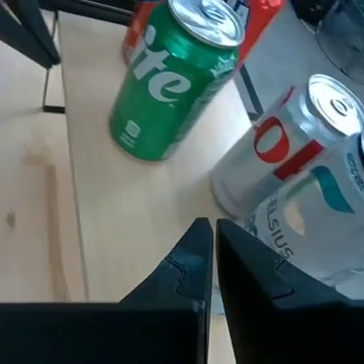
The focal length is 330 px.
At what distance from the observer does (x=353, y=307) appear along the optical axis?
0.116ft

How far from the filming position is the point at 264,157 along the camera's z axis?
0.748ft

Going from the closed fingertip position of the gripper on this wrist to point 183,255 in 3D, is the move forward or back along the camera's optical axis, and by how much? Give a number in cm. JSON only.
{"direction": "back", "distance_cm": 3.2}

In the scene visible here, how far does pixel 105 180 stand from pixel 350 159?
0.177 meters

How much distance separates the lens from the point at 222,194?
274 mm

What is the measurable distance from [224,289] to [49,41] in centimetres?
17.4

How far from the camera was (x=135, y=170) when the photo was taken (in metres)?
0.269

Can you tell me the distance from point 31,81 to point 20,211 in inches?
7.69

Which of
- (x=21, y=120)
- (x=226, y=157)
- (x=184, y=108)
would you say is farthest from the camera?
(x=21, y=120)

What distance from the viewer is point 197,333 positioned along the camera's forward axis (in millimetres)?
38

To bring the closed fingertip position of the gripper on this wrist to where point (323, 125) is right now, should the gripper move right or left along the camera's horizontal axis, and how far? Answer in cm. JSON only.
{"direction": "right", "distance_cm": 7.3}

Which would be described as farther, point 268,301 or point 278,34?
point 278,34

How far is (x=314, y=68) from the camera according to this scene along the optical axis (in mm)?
2771

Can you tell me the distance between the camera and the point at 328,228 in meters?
0.136

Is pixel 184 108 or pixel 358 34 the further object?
pixel 358 34

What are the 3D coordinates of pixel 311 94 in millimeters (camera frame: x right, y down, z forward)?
(80, -54, 201)

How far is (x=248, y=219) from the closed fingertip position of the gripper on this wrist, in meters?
0.086

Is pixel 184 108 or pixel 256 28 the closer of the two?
pixel 184 108

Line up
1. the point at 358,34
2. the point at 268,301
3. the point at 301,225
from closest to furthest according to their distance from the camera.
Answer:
the point at 268,301, the point at 301,225, the point at 358,34

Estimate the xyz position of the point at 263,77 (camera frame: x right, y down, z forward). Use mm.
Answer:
(588, -754, 2343)

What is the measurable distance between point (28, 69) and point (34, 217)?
22.5 cm

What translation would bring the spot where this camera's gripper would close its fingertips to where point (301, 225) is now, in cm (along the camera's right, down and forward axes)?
(4.1, 0.2, 3.8)

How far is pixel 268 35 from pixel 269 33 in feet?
0.124

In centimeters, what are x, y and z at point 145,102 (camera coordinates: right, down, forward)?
(-2.5, -5.3, 22.2)

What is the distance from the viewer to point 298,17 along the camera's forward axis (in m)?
3.221

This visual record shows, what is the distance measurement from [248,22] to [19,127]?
294mm

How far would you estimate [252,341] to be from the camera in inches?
2.74
